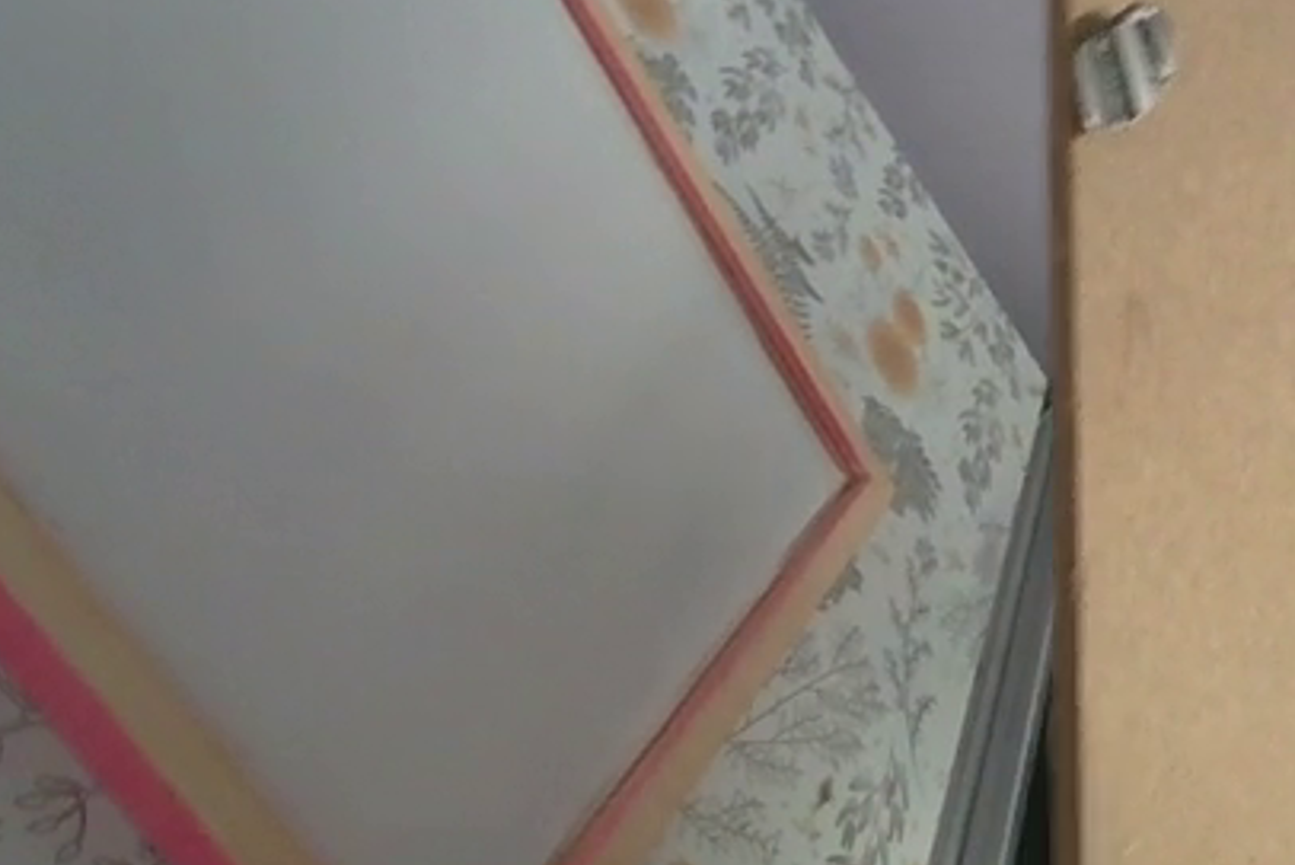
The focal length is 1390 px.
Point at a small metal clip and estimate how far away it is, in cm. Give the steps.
Pixel: (1124, 62)
Edge pixels: (1125, 11), (1125, 126)
Size in the image = 126 - 11 = 115 px
True size: about 1.1 cm
Distance = focal length * true size / size in the image = 1390 * 1.1 / 115 = 13.3 cm
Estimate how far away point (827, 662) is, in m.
0.533
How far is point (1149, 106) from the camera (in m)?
0.128
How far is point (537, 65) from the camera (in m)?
0.503
